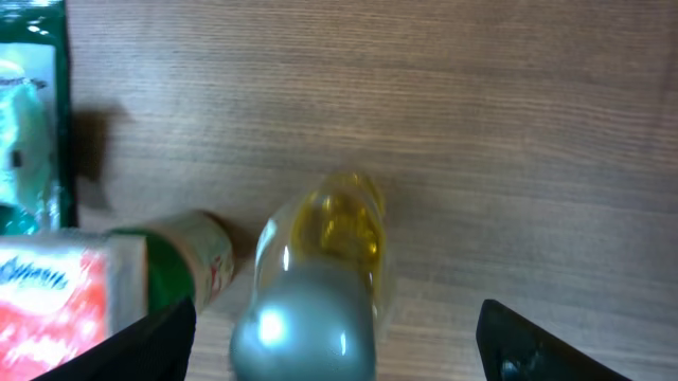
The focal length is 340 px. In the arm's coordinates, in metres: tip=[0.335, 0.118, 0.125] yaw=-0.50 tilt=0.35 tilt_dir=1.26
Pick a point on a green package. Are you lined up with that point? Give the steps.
Green package: pixel (36, 176)
Going straight down, the gripper lands at: (334, 315)
Offset right in the picture ≈ -0.198 m
Offset up in the picture ≈ 0.031 m
Picture right, in the arm's axes = (cos(yaw), sin(yaw)) = (cos(-0.50), sin(-0.50)) = (0.878, -0.479)
Picture up, in the arm's axes = (-sin(yaw), cos(yaw)) = (0.479, 0.878)
Move = offset right × picture right + offset up × picture up = -0.198 × (0.878, -0.479) + 0.031 × (0.479, 0.878) = (-0.159, 0.122) m
Target = tip + move = (0.335, 0.118) + (-0.159, 0.122) = (0.176, 0.240) m
Length of the move = √((-0.159)² + 0.122²) = 0.200 m
Lined up (within 0.02 m)? 0.200 ≥ 0.02, so no
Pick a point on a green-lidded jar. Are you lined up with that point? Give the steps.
Green-lidded jar: pixel (189, 247)
Going straight down, the gripper lands at: (334, 315)
Offset right in the picture ≈ -0.087 m
Offset up in the picture ≈ -0.005 m (measured parallel to the ground, though from here the point appears above the landing spot)
Picture right, in the arm's axes = (cos(yaw), sin(yaw)) = (cos(-0.50), sin(-0.50)) = (0.878, -0.479)
Picture up, in the arm's axes = (-sin(yaw), cos(yaw)) = (0.479, 0.878)
Move = offset right × picture right + offset up × picture up = -0.087 × (0.878, -0.479) + (-0.005) × (0.479, 0.878) = (-0.079, 0.037) m
Target = tip + move = (0.335, 0.118) + (-0.079, 0.037) = (0.256, 0.155) m
Length of the move = √((-0.079)² + 0.037²) = 0.087 m
Lined up (within 0.02 m)? 0.087 ≥ 0.02, so no
